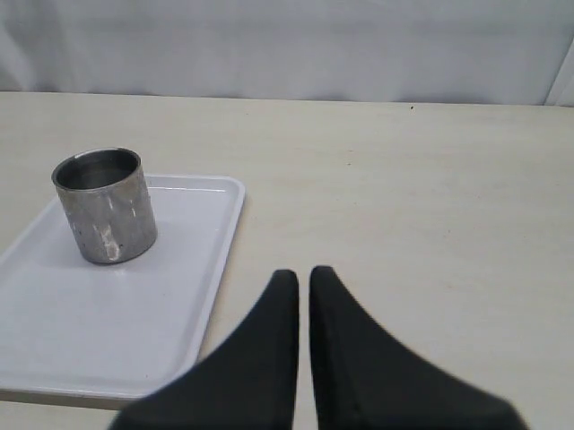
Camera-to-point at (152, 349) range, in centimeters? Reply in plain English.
Maybe 32.1 centimeters.

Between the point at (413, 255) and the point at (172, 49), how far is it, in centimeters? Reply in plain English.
roughly 51.0 centimeters

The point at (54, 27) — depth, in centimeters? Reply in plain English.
Maybe 70.4 centimeters.

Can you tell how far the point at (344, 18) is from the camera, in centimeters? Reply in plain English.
Estimated at 62.9 centimeters.

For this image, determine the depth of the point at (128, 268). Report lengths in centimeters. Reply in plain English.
I'd estimate 39.1 centimeters.

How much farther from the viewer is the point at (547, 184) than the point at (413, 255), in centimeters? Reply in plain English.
About 9.9 centimeters further away.

